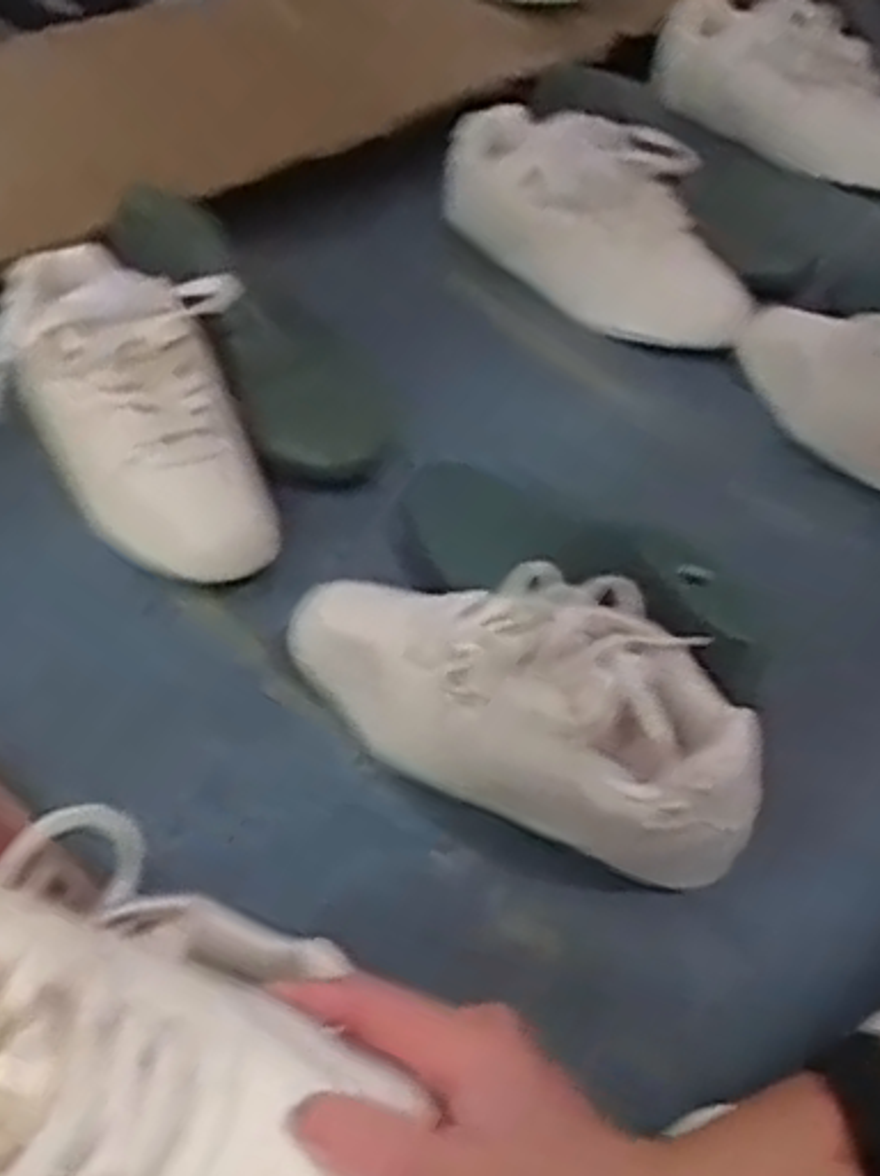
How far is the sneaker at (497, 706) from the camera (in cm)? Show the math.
Opposite edges: (302, 595), (762, 802)
Actual size across the line of sight ≈ 25.2 cm
Size in the image = √((762 − 302)² + (802 − 595)²) = 504 px
Focal length ≈ 1400 px
Depth = focal length × actual size / size in the image = 1400 × 25.2 / 504 = 70.0 cm
